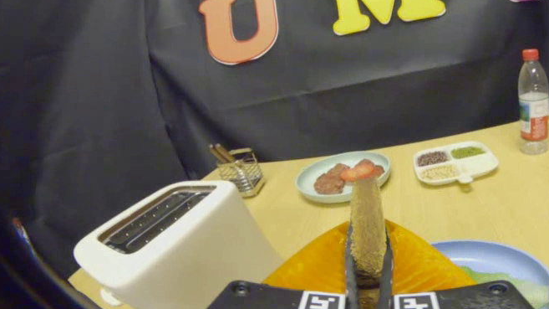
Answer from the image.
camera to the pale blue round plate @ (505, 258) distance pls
About 180 mm.

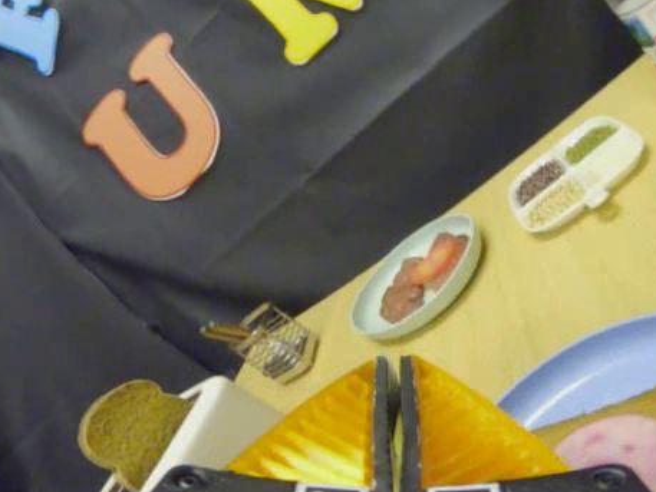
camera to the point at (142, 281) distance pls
About 1020 mm.

